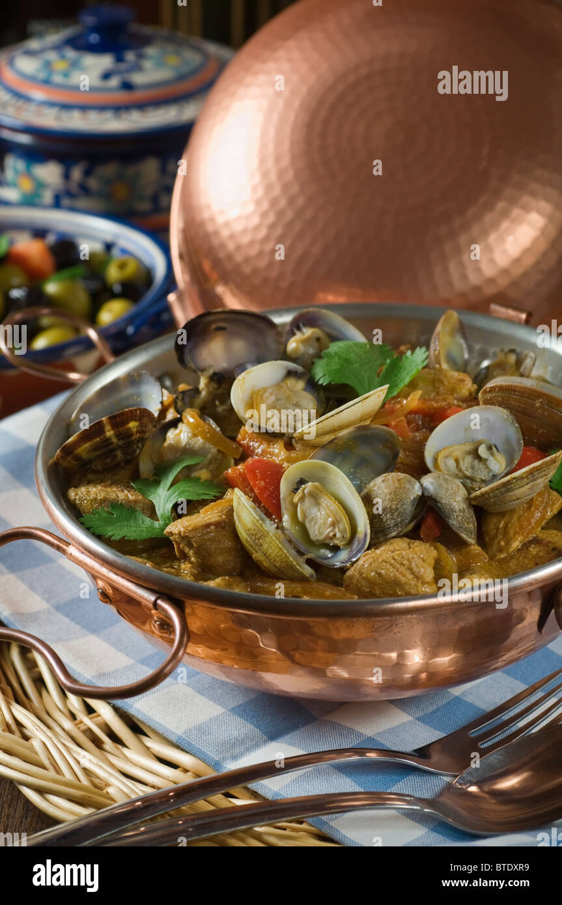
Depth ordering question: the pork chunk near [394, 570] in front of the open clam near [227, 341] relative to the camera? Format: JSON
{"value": true}
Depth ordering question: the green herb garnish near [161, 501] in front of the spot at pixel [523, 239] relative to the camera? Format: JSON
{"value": true}
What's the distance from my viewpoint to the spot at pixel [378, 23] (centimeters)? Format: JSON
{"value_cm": 68.4}
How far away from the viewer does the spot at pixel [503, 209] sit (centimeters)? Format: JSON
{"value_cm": 66.3}
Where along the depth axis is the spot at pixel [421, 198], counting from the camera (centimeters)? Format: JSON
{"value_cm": 66.3}
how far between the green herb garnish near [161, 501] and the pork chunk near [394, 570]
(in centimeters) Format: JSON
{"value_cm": 10.1}
